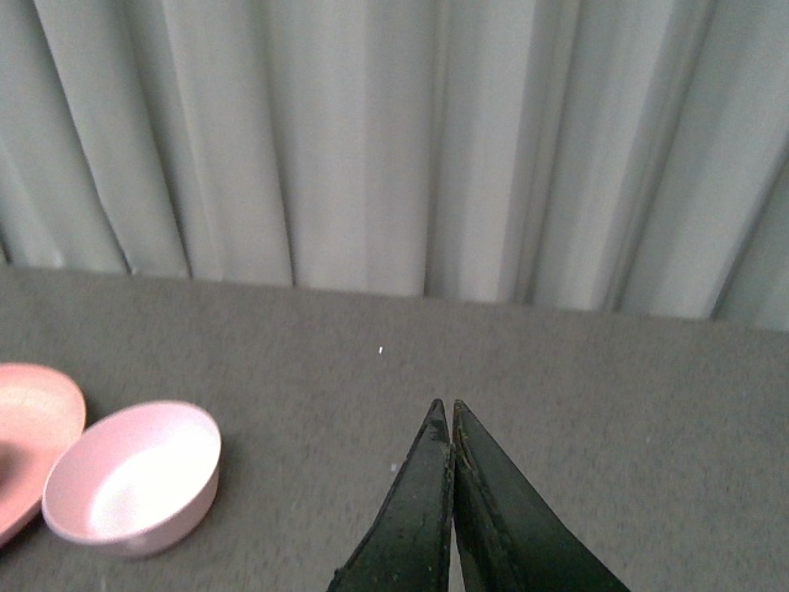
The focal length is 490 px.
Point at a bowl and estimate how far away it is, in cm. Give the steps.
Pixel: (130, 490)
Edges: (54, 466), (215, 487)
Span in the image = √((215 − 54)² + (487 − 466)²) = 162 px
Actual span ≈ 12.0 cm
Depth = focal length × actual span ÷ span in the image = 490 × 12.0 ÷ 162 = 36.3 cm
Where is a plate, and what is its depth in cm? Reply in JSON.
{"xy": [42, 403], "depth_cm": 45.4}
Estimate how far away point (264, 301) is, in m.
0.622
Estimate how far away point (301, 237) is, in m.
0.620
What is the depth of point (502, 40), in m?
0.470
